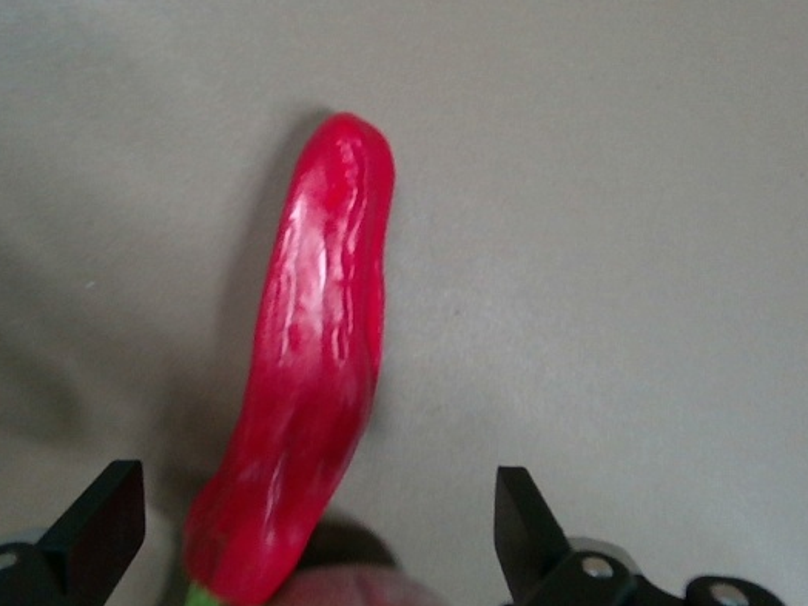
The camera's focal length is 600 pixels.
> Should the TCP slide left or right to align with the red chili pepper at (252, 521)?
Left, I think.
